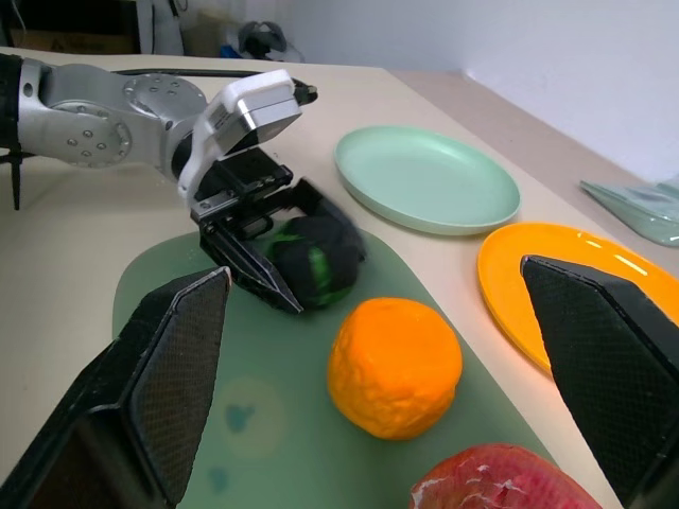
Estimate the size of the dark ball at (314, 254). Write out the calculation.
Real size ≈ 6.2 cm
Edge pixels: (290, 219), (343, 296)
Apparent size = √((343 - 290)² + (296 - 219)²) = 93 px
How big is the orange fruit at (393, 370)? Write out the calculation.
Real size ≈ 7.3 cm
Edge pixels: (374, 435), (414, 302)
Apparent size = √((414 - 374)² + (435 - 302)²) = 139 px
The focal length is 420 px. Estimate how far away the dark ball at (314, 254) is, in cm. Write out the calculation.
Depth = focal length × real size / apparent size = 420 × 6.2 / 93 = 28.0 cm
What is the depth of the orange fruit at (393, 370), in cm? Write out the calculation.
Depth = focal length × real size / apparent size = 420 × 7.3 / 139 = 22.1 cm
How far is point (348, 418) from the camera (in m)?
0.224
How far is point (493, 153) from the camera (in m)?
0.585
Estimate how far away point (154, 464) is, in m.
0.063
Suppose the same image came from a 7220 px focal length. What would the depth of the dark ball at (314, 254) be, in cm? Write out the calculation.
Depth = focal length × real size / apparent size = 7220 × 6.2 / 93 = 481.3 cm
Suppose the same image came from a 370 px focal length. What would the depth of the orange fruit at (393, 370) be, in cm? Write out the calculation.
Depth = focal length × real size / apparent size = 370 × 7.3 / 139 = 19.4 cm
